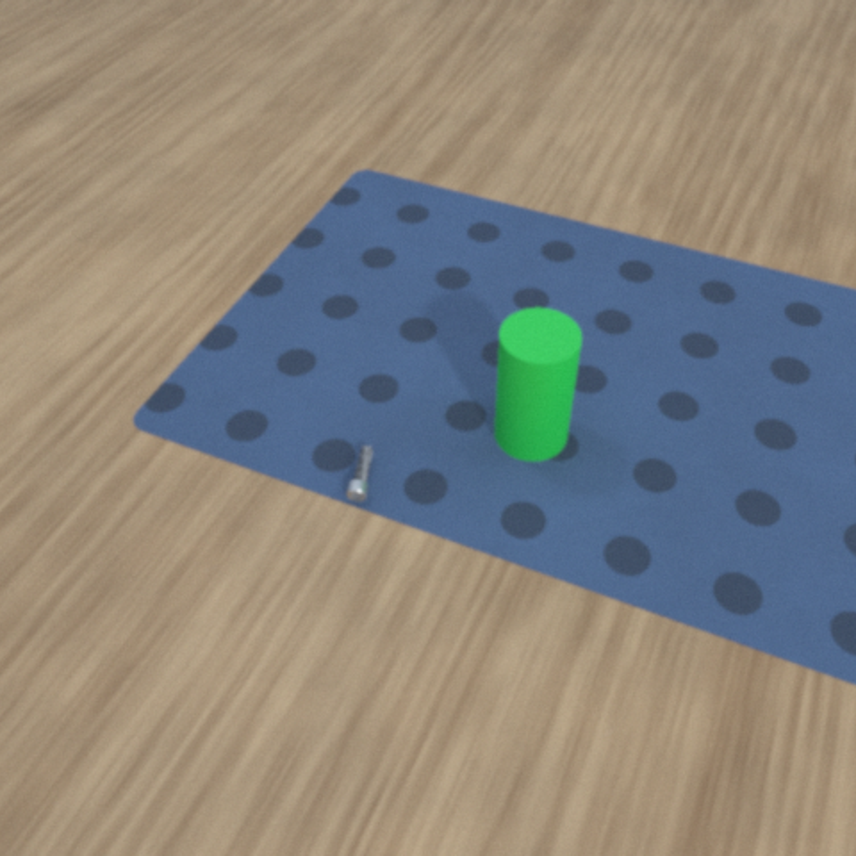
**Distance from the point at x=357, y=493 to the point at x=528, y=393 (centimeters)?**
8.9 centimeters

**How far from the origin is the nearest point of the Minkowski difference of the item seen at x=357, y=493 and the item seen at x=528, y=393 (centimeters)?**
6.0 centimeters

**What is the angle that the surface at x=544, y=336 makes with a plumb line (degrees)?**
90°

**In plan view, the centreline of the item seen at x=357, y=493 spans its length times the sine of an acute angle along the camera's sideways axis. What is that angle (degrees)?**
9°

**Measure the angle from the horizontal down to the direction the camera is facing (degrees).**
49°

